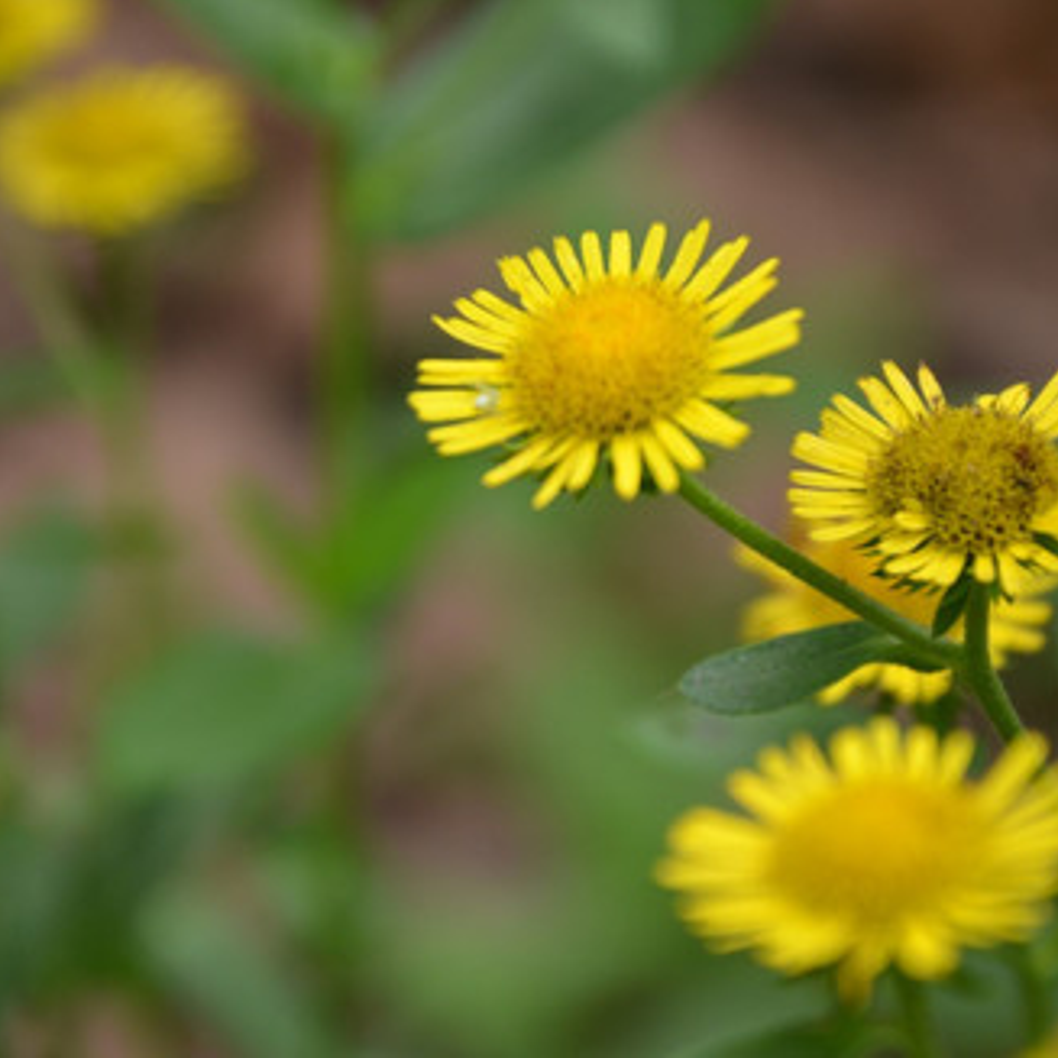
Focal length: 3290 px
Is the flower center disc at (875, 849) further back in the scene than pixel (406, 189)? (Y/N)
N
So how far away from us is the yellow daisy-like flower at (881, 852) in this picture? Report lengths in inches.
8.4 in
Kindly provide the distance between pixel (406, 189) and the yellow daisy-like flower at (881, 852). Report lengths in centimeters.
16.9 cm
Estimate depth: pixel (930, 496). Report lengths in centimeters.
22.8 cm
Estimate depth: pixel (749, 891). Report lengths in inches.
8.6 in
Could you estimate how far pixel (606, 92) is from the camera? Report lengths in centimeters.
36.4 cm
